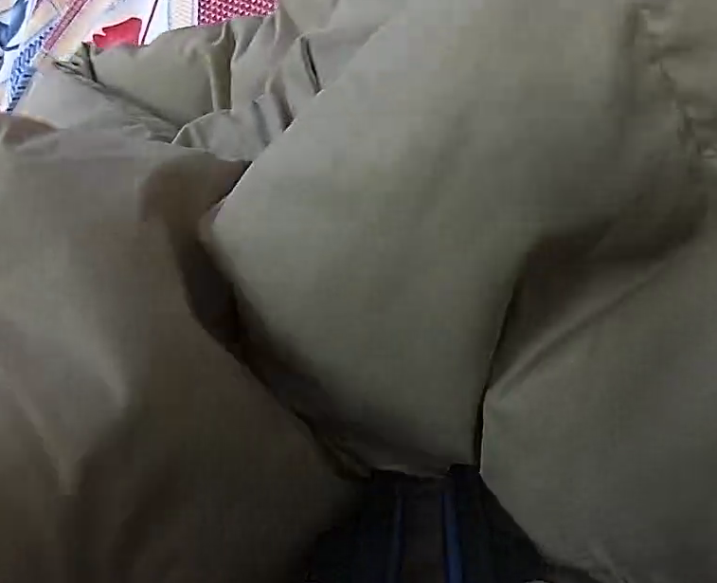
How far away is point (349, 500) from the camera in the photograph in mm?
98

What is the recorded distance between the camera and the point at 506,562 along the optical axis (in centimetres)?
7.6

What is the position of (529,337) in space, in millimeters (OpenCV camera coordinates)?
(25, 7, 83)

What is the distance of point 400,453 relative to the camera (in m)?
0.098

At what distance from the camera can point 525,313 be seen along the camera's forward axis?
8.2 cm

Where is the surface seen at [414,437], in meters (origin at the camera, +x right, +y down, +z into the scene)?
(0.009, 0.024, 0.094)

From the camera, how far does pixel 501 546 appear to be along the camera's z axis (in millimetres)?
79

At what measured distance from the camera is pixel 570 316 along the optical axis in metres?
0.080

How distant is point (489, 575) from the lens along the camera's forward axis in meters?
0.073

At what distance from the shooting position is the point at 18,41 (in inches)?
20.93

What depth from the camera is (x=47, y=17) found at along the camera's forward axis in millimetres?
456
